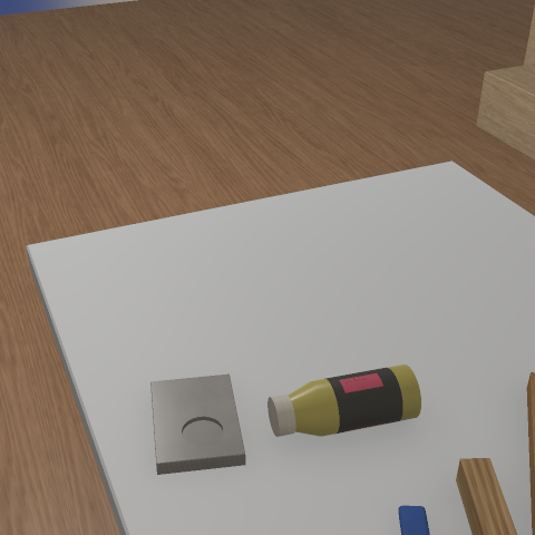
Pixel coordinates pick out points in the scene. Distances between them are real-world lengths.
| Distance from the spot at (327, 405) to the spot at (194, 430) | 10.3 cm |
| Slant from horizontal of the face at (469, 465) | 1° |
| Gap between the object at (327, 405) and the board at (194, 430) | 2.3 cm |
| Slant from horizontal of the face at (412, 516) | 0° |
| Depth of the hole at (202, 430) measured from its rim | 0.4 cm |
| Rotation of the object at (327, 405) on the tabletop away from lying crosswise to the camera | 16° |
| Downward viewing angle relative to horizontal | 33° |
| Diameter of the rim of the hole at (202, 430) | 3.1 cm |
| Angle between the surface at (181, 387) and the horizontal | 0° |
